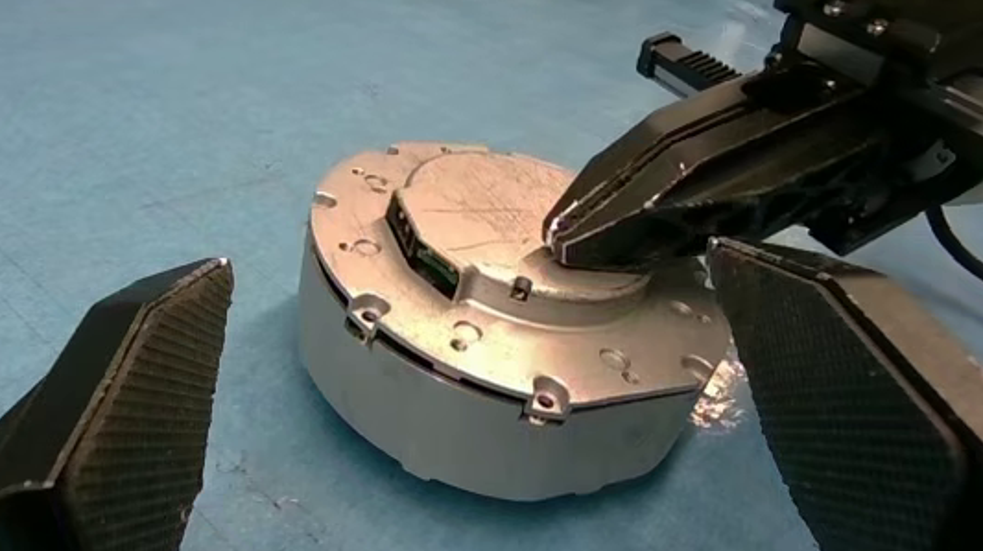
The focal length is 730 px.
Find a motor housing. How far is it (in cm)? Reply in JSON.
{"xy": [485, 421], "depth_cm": 12.6}
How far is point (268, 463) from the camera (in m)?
0.144
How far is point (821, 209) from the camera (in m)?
0.156
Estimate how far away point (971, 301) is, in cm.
24.9
